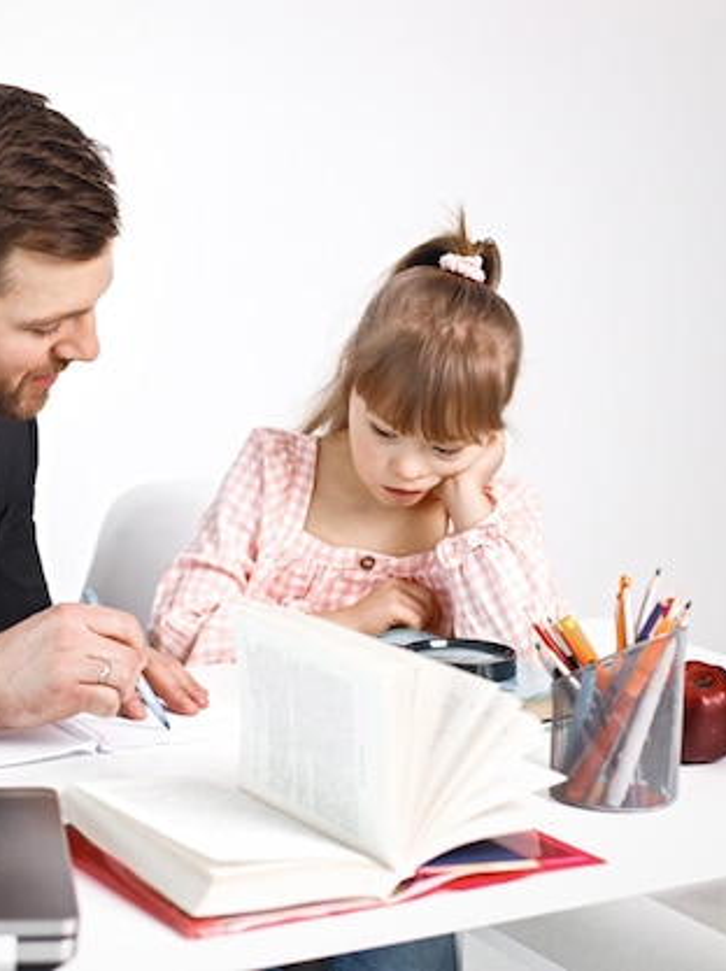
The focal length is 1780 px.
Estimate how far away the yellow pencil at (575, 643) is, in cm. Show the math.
Edges: (563, 616), (591, 664)
Actual span across the view: about 4.6 cm
Span in pixels = sqrt((591 - 563)^2 + (664 - 616)^2) = 56 px
Depth = focal length * actual span / span in pixels = 1780 * 4.6 / 56 = 146.2 cm
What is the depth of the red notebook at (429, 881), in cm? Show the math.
Edges: (71, 857), (601, 864)
Actual span across the view: about 36.4 cm
Span in pixels = sqrt((601 - 71)^2 + (864 - 857)^2) = 530 px
Depth = focal length * actual span / span in pixels = 1780 * 36.4 / 530 = 122.2 cm
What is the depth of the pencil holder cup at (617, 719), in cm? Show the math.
Edges: (636, 644), (635, 811)
Actual span across the view: about 13.1 cm
Span in pixels = sqrt((636 - 635)^2 + (811 - 644)^2) = 167 px
Depth = focal length * actual span / span in pixels = 1780 * 13.1 / 167 = 139.6 cm
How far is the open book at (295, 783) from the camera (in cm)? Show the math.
Edges: (72, 783), (557, 783)
Actual span across the view: about 32.5 cm
Span in pixels = 557 - 72 = 485 px
Depth = focal length * actual span / span in pixels = 1780 * 32.5 / 485 = 119.3 cm
